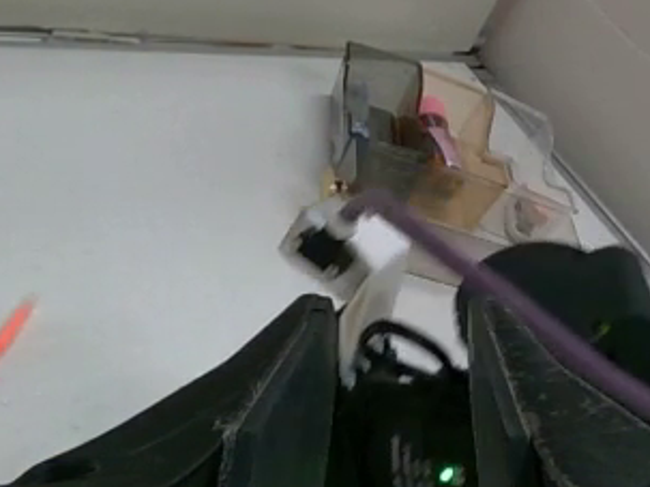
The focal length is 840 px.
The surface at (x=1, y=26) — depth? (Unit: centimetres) Around 75.7cm
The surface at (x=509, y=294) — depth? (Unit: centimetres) Around 28.8cm
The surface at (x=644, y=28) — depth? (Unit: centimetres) Around 91.2cm
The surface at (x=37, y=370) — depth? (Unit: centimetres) Around 52.9cm
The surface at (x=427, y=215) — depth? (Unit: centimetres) Around 79.0cm
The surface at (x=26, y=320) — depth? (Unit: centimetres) Around 55.0cm
